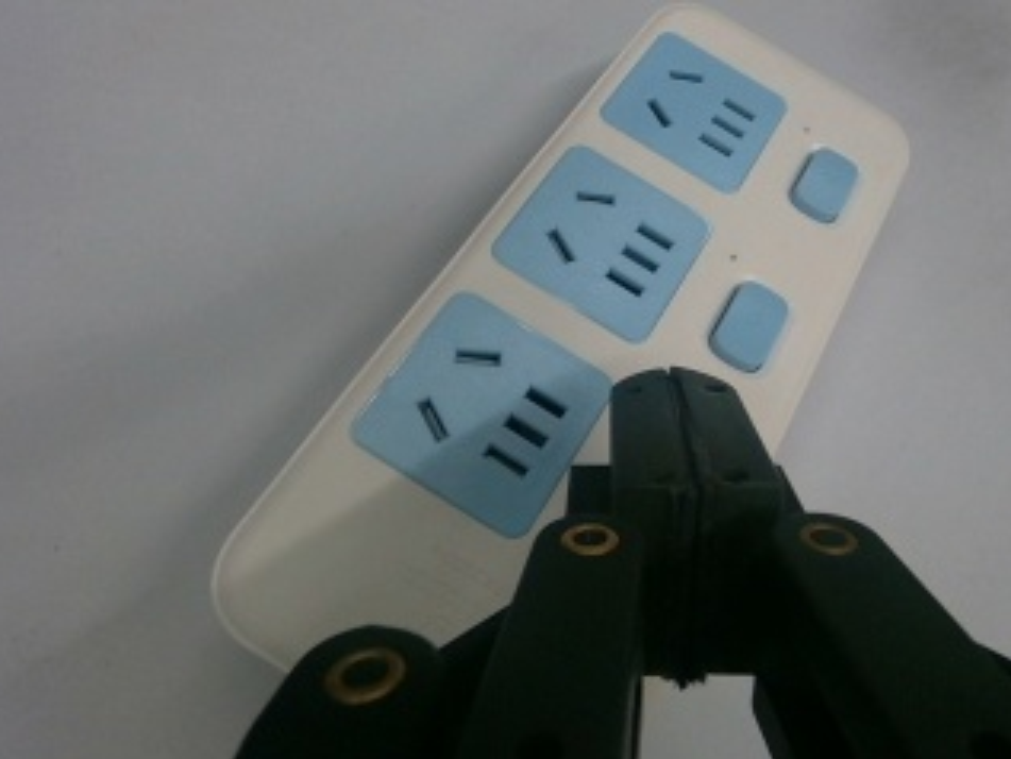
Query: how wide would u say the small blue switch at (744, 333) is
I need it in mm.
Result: 12 mm
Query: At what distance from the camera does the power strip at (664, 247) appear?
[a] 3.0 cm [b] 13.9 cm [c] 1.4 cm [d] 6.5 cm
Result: [b]
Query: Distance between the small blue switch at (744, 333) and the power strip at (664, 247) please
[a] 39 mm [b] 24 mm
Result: [b]
